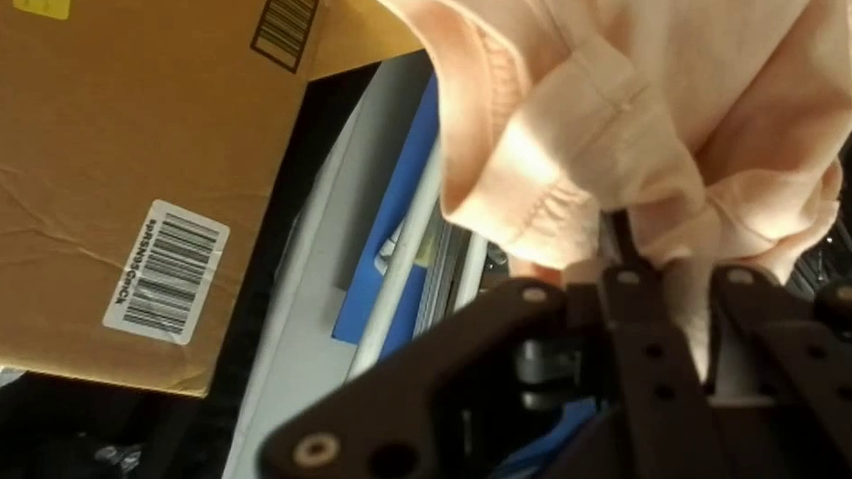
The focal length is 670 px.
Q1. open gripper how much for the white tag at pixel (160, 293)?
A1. about 4.9 cm

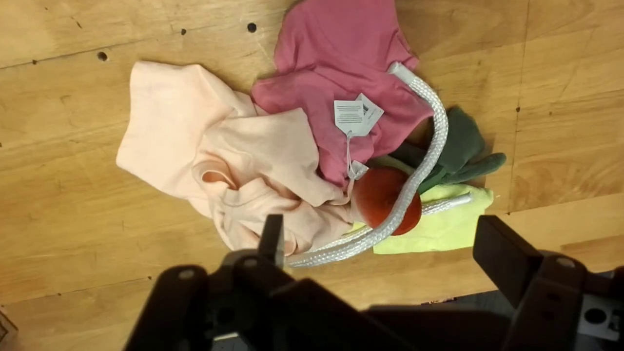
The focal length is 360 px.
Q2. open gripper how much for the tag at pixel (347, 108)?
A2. about 3.2 cm

